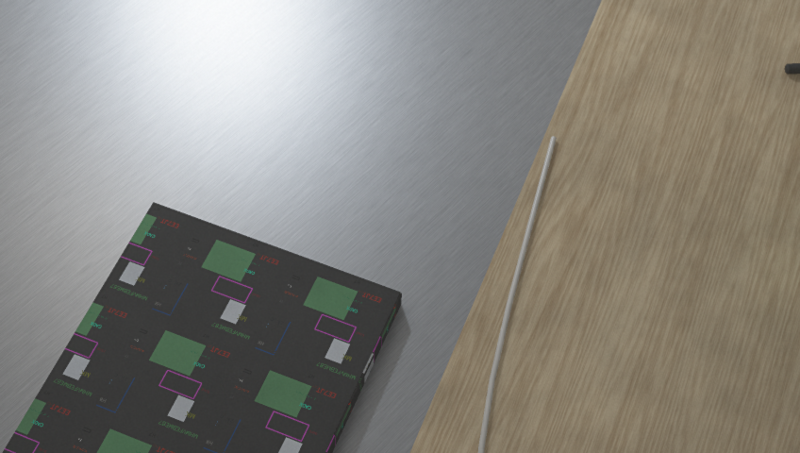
Which one is more in the foreground, the point at (342, 58) or the point at (256, 439)? Reply in plain English. -> The point at (256, 439) is the nearer one.
Checking: how far is the point at (714, 291) from my camera right now? Reply in plain English. -> Somewhere near 826 mm.
Compute the depth of the point at (233, 337) in camera coordinates. Reply in plain English. -> It's 791 mm away.
Please compute the straight-line distance between the point at (233, 337) and the point at (714, 291). Reply in plain English. -> It comes to 291 mm.
How far does the point at (299, 301) lie from the point of view of this shot? Reply in plain English. -> Depth: 804 mm.
